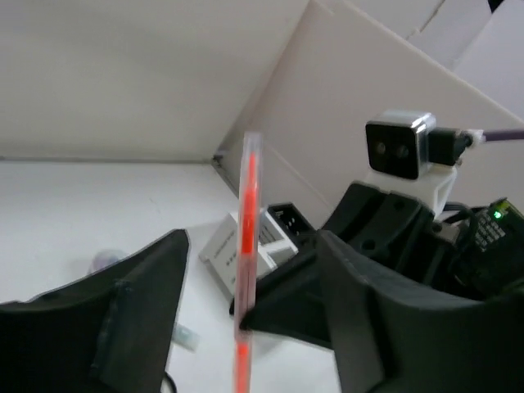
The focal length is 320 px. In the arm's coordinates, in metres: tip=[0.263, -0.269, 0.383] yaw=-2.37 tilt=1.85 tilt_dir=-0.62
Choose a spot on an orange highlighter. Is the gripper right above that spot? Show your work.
Orange highlighter: at (250, 169)
Spot straight below the gripper: (251, 235)
Offset right in the image ≈ -0.018 m
Offset up in the image ≈ 0.003 m
Image right, in the arm's axes = (cos(yaw), sin(yaw)) = (cos(-2.37), sin(-2.37)) = (-0.717, -0.697)
Image up, in the arm's axes = (-sin(yaw), cos(yaw)) = (0.697, -0.717)
Move = offset right * image right + offset up * image up = -0.018 * (-0.717, -0.697) + 0.003 * (0.697, -0.717) = (0.015, 0.010) m
Goal = tip + move = (0.263, -0.269) + (0.015, 0.010) = (0.278, -0.259) m
Distance to move = sqrt(0.015^2 + 0.010^2) = 0.018 m
Lined up (within 0.02 m)? 0.018 < 0.02, so yes
